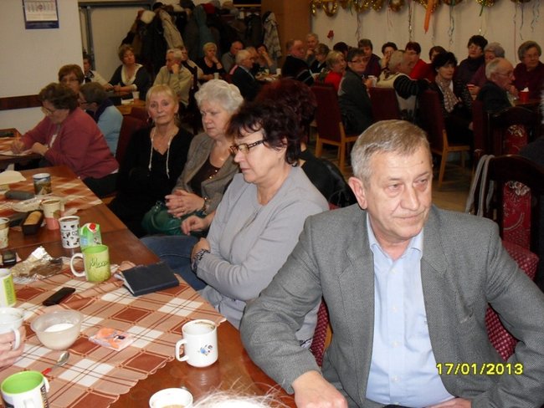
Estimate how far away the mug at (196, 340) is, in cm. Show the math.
Opposite edges: (197, 319), (197, 367)
Actual size ≈ 11.2 cm
Apparent size = 367 - 319 = 48 px
Focal length ≈ 600 px
Depth = focal length · actual size / apparent size = 600 · 11.2 / 48 = 140.0 cm
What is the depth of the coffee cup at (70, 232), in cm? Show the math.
Opposite edges: (69, 215), (69, 249)
Actual size ≈ 12.6 cm
Apparent size = 249 - 215 = 34 px
Depth = focal length · actual size / apparent size = 600 · 12.6 / 34 = 222.4 cm
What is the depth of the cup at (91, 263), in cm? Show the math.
Opposite edges: (69, 263), (110, 263)
Actual size ≈ 12.7 cm
Apparent size = 110 - 69 = 41 px
Depth = focal length · actual size / apparent size = 600 · 12.7 / 41 = 185.9 cm
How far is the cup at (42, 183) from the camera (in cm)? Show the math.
Opposite edges: (42, 172), (42, 195)
Actual size ≈ 10.5 cm
Apparent size = 195 - 172 = 23 px
Depth = focal length · actual size / apparent size = 600 · 10.5 / 23 = 273.9 cm
